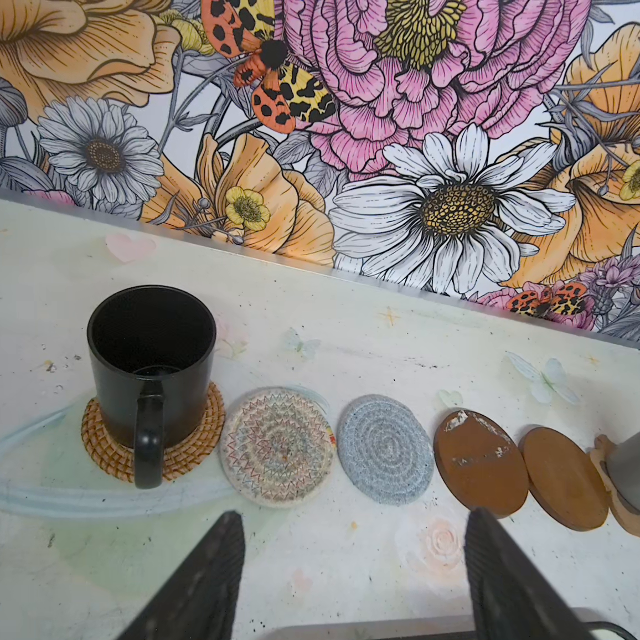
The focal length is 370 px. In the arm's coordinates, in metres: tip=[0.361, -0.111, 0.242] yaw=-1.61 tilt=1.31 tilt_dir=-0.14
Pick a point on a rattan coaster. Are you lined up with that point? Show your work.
Rattan coaster: pixel (184, 454)
Spot straight below the gripper: below the picture
Gap right in the picture: about -0.069 m
Gap up in the picture: about 0.124 m
Picture right, in the arm's axes = (cos(yaw), sin(yaw)) = (cos(-1.61), sin(-1.61)) = (-0.039, -0.999)
Picture up, in the arm's axes = (-sin(yaw), cos(yaw)) = (0.999, -0.039)
Move = gap right * picture right + gap up * picture up = -0.069 * (-0.039, -0.999) + 0.124 * (0.999, -0.039) = (0.127, 0.064) m
Target = tip + move = (0.361, -0.111) + (0.127, 0.064) = (0.488, -0.047) m
Distance to move = sqrt(0.127^2 + 0.064^2) = 0.142 m
Lined up (within 0.02 m)? 0.142 >= 0.02, so no
